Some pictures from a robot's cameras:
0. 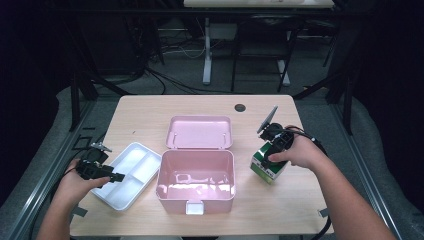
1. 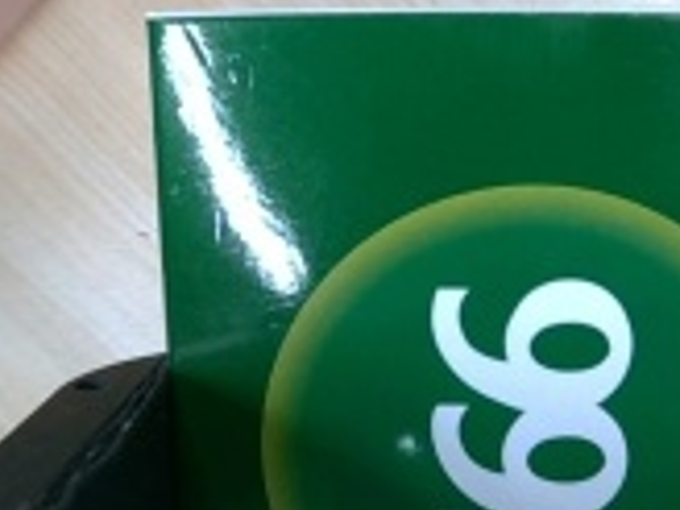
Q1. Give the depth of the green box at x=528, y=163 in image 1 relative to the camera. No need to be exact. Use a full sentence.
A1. The green box at x=528, y=163 in image 1 appears at a camera distance of 83 mm.

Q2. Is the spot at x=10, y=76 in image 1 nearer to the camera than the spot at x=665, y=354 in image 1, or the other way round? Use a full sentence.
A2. From the camera's viewpoint, the closer of the spot at x=665, y=354 in image 1 and the spot at x=10, y=76 in image 1 is the spot at x=665, y=354 in image 1.

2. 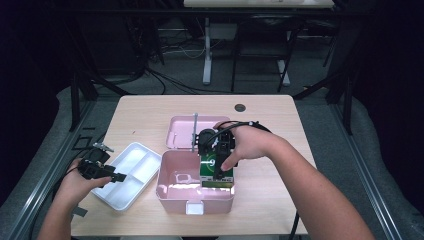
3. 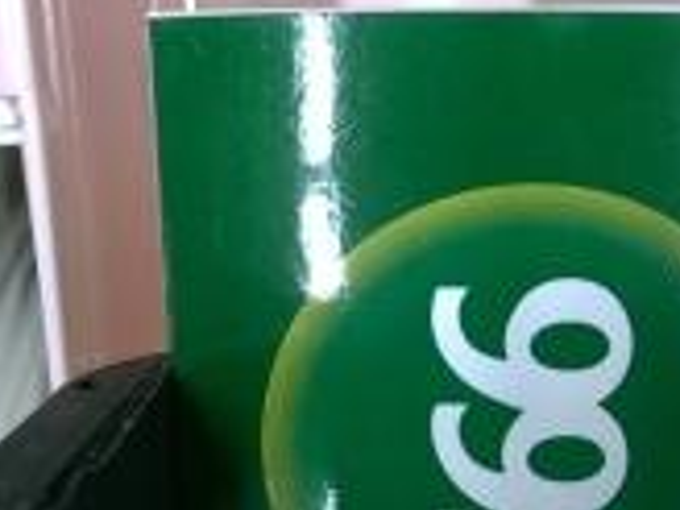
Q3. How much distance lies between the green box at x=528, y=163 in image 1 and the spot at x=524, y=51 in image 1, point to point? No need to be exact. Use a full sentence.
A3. The real-world distance between the green box at x=528, y=163 in image 1 and the spot at x=524, y=51 in image 1 is approximately 10 mm.

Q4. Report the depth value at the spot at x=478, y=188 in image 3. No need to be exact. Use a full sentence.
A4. The depth of the spot at x=478, y=188 in image 3 is 84 mm.

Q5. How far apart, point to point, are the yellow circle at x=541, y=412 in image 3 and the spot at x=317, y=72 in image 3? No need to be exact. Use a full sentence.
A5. Measured point to point, the yellow circle at x=541, y=412 in image 3 and the spot at x=317, y=72 in image 3 are 38 mm apart.

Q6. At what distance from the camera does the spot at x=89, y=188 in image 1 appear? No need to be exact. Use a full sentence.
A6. The distance from the camera to the spot at x=89, y=188 in image 1 is 227 mm.

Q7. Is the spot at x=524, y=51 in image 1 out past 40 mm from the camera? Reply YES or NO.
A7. YES

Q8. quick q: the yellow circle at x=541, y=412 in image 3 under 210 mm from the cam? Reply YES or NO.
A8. YES

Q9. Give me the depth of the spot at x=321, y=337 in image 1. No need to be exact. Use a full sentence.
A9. Measured from the camera, the spot at x=321, y=337 in image 1 is 88 mm away.

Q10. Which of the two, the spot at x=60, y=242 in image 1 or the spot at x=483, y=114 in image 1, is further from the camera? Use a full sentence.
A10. Looking at the spot at x=60, y=242 in image 1 and the spot at x=483, y=114 in image 1, the one further back is the spot at x=60, y=242 in image 1.

